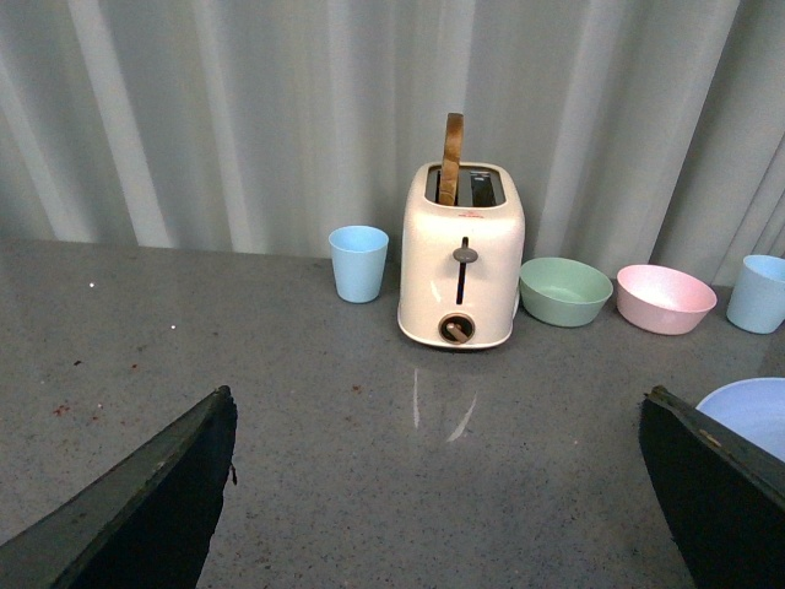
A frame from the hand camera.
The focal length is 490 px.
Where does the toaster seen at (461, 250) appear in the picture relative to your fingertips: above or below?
above

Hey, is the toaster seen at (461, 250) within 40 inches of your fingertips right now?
yes

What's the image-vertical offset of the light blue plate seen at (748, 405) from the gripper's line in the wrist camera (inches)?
8.5 inches down

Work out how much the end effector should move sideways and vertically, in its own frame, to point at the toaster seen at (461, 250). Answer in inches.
2.3 inches right / 5.0 inches down

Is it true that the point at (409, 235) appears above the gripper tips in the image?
yes

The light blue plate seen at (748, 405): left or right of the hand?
right

